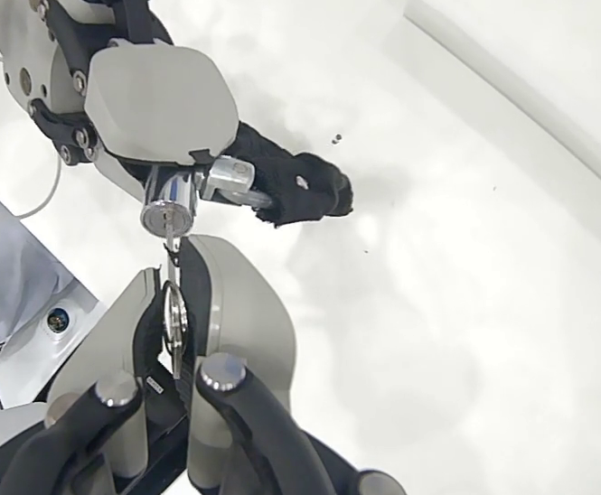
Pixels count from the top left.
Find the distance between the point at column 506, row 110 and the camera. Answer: 407 millimeters
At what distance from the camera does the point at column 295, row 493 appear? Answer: 64 millimeters
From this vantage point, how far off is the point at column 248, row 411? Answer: 76 millimeters
